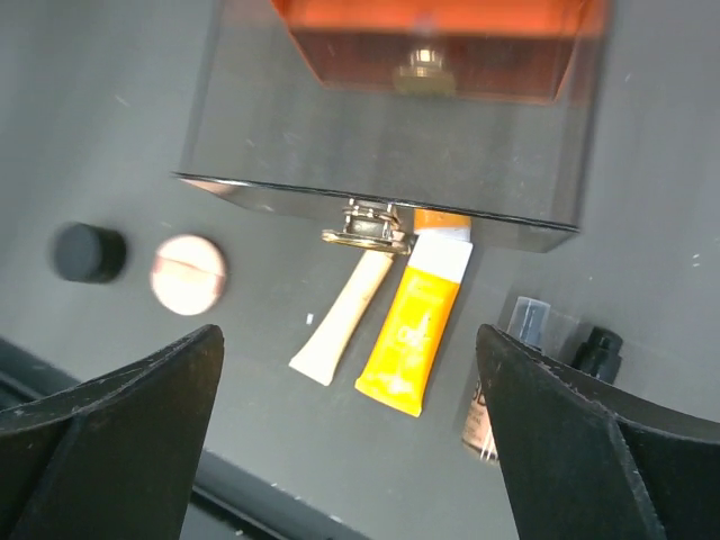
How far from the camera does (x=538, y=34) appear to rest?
0.222 meters

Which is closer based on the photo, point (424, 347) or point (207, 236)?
point (424, 347)

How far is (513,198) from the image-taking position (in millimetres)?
287

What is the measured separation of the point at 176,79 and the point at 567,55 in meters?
0.295

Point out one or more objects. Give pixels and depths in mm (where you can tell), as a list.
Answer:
- bottle [477,430]: 253 mm
- beige tube [349,315]: 294 mm
- gold knob [366,225]: 195 mm
- clear drawer [383,146]

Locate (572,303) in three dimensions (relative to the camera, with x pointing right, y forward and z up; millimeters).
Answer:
(132, 273, -18)

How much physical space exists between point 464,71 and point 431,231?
10.1 cm

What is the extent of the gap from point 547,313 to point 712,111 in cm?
16.0

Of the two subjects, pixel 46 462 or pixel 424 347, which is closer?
pixel 46 462

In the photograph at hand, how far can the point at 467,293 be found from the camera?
289mm

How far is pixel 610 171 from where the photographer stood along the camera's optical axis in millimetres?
275

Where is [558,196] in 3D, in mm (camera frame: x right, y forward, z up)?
(127, 281, 50)

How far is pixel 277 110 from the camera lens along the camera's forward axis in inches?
13.19

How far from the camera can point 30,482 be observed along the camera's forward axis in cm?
6.1

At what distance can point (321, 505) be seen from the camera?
0.298 meters

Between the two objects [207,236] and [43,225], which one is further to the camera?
[43,225]

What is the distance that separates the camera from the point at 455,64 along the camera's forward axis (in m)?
0.267

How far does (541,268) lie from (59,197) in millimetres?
394
